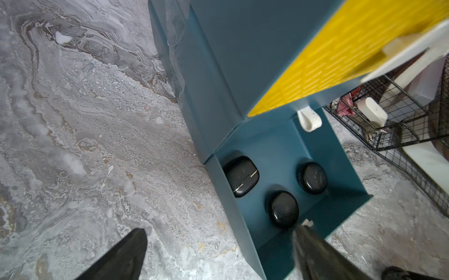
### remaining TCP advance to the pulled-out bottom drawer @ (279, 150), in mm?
172 millimetres from the fingertips.

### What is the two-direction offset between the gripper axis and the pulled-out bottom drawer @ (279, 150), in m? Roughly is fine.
Move the gripper 0.10 metres right and 0.04 metres down.

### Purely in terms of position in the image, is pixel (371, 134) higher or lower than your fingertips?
In the image, pixel (371, 134) appears higher than the fingertips.

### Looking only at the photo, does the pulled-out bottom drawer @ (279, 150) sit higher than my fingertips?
Yes.

